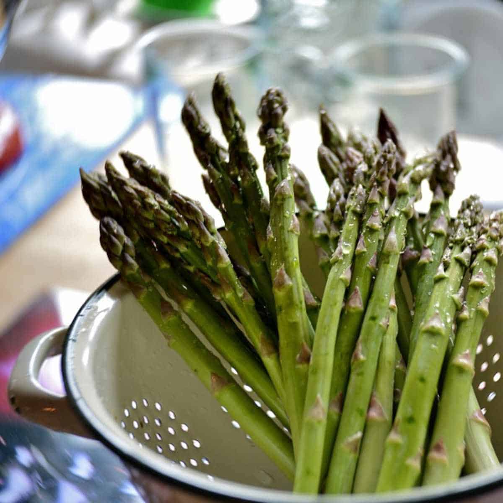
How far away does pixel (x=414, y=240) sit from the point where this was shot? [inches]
20 inches
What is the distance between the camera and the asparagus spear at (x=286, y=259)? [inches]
19 inches
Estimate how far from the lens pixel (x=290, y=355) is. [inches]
18 inches
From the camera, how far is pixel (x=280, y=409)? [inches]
19 inches
